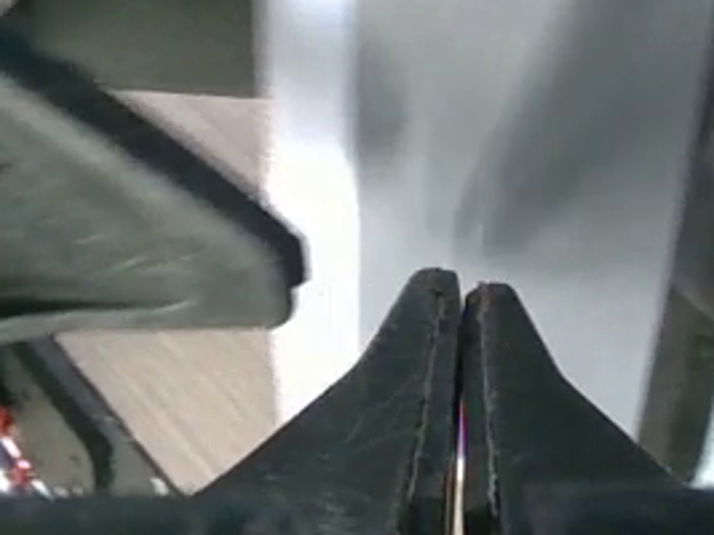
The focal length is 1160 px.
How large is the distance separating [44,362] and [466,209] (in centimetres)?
32.4

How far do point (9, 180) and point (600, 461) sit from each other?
80mm

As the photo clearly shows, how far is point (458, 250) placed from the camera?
16.5cm

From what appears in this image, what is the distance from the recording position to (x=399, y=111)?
0.158 m

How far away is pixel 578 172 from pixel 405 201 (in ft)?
0.086

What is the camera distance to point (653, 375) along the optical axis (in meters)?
0.163

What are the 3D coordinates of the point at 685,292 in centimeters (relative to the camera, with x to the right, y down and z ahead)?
(4.5, 0.3, 15.4)

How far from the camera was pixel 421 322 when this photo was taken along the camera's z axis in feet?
0.393

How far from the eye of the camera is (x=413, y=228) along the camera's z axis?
167 mm

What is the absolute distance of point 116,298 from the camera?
0.467 feet

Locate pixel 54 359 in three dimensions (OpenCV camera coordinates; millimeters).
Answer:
(-110, 33, 448)

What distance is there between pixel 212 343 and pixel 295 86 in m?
0.168

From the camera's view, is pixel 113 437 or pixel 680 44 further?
pixel 113 437

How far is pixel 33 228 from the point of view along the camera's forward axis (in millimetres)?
139

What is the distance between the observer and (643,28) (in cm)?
13.9

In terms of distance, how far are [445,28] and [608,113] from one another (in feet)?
0.079

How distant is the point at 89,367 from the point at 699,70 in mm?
317

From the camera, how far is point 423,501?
0.253 ft

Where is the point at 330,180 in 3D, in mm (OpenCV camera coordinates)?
(-3, -13, 169)
